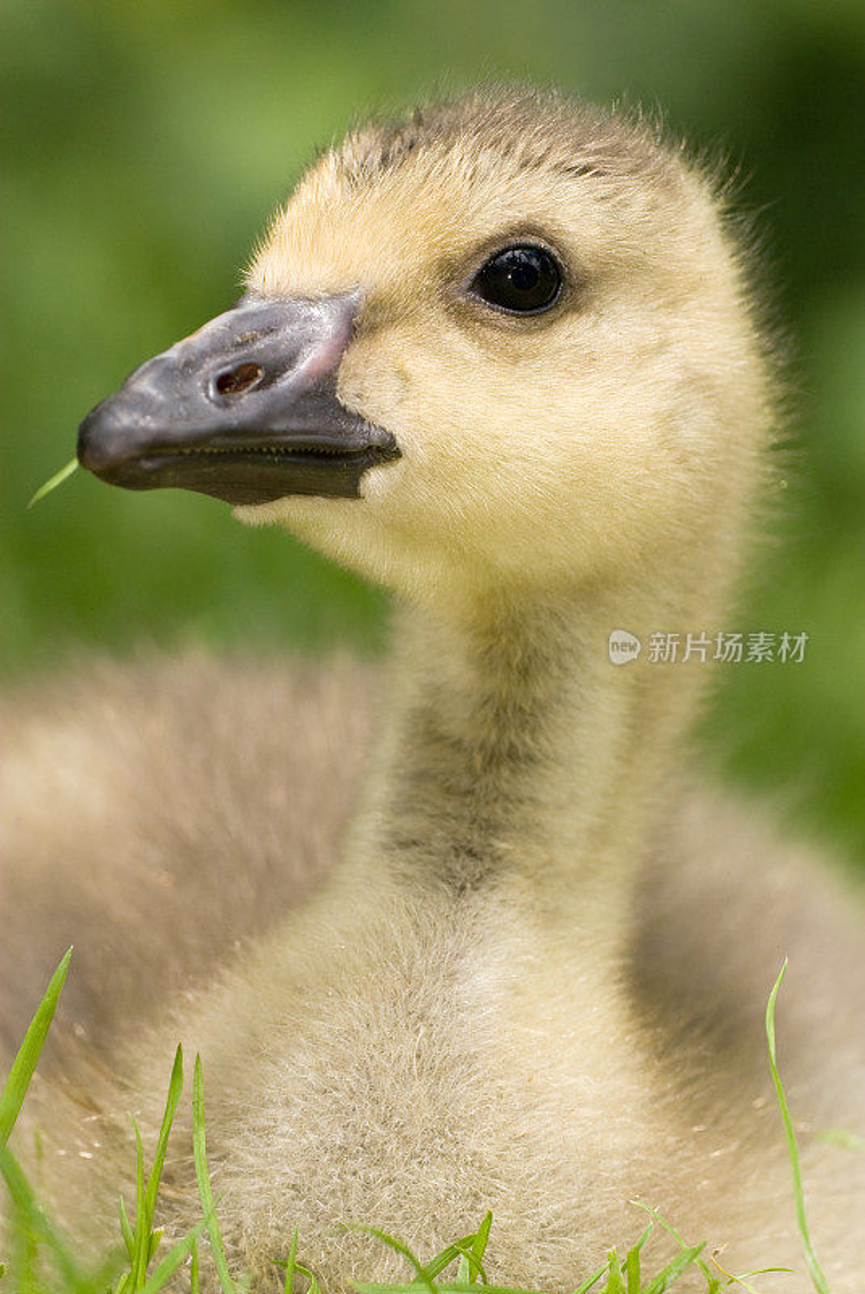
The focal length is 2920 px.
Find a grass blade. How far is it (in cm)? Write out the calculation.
Pixel: (164, 1136)
Opposite edges: (147, 1225), (181, 1047)
Apparent size = sqrt((181 - 147)**2 + (1225 - 1047)**2) = 181 px
True size ~ 1.3 cm
Depth = focal length * true size / apparent size = 2920 * 1.3 / 181 = 21.0 cm
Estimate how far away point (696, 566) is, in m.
0.235
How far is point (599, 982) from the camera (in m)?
0.230
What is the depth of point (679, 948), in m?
0.260
